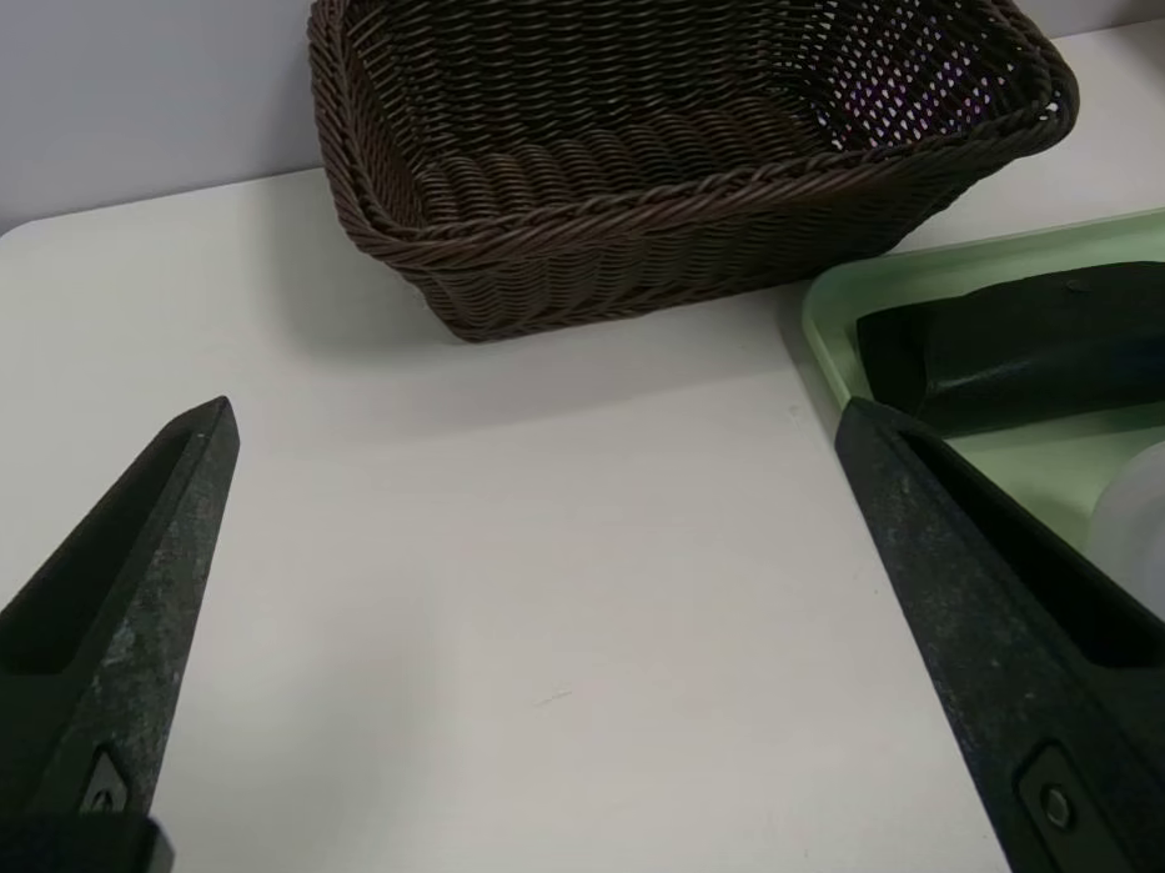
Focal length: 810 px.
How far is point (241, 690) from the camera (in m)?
0.319
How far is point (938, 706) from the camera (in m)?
0.288
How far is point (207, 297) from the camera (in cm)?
43.9
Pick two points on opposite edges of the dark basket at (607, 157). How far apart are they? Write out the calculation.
Real span ≈ 26.6 cm
Opposite edges: (326, 170), (997, 170)
Span in pixels = 997 − 326 = 671 px
